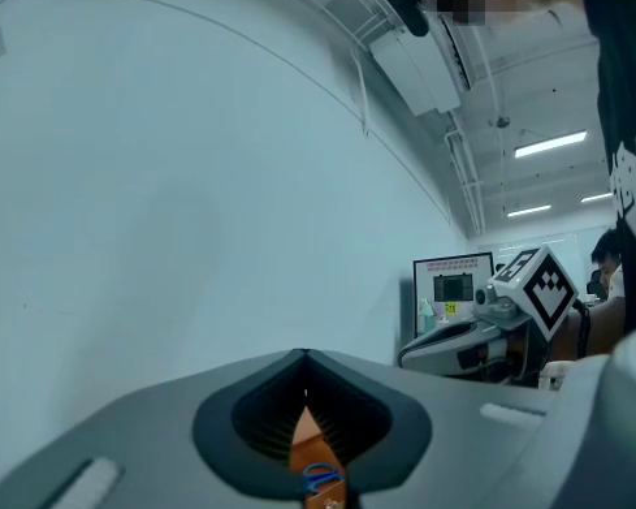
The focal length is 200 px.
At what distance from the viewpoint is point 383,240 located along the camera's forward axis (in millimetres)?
1038

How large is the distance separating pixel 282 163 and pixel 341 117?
0.601 meters

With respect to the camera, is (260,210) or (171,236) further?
(260,210)

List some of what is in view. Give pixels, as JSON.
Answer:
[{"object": "scissors", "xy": [324, 478]}, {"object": "container", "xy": [306, 439]}]

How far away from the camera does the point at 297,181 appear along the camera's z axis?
2.159ft

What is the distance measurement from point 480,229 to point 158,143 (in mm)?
6762

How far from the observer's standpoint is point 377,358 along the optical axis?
2.866ft

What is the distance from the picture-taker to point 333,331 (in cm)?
68.4

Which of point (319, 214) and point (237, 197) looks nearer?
point (237, 197)

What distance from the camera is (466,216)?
472.3cm

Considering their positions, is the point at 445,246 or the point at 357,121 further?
the point at 445,246

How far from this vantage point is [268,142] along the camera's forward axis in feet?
1.942

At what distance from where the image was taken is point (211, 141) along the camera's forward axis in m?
0.455

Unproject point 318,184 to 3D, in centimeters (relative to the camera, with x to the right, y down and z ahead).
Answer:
(0.2, -27.1, 73.0)

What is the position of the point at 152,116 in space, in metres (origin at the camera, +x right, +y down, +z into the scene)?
(-0.418, -0.359, 0.341)

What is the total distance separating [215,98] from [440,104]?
2.097 metres

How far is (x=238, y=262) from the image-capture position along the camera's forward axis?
479 mm

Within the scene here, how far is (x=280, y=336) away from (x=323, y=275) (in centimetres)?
25.5
